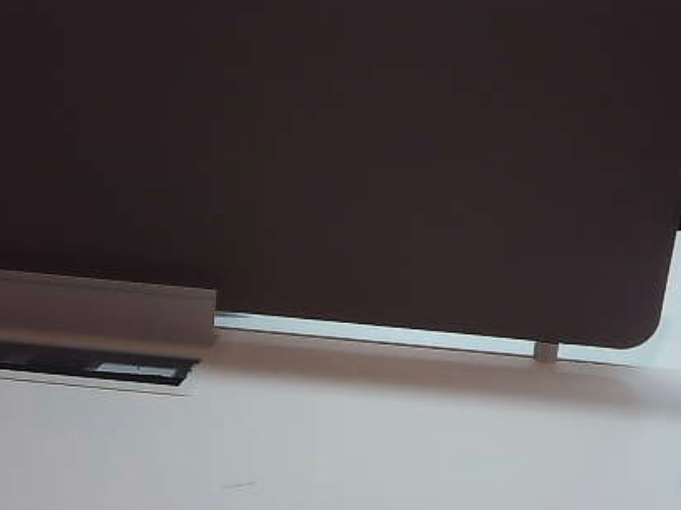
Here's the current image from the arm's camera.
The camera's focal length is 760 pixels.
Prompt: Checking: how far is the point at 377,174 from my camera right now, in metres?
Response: 0.704 m

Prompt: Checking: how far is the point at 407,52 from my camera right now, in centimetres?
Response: 67.2 cm

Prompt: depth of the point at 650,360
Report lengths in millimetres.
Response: 758 mm

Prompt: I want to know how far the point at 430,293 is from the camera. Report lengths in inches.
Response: 28.7 in

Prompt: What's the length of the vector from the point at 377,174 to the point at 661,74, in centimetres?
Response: 26.6 cm

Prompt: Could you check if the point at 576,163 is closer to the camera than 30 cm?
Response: no

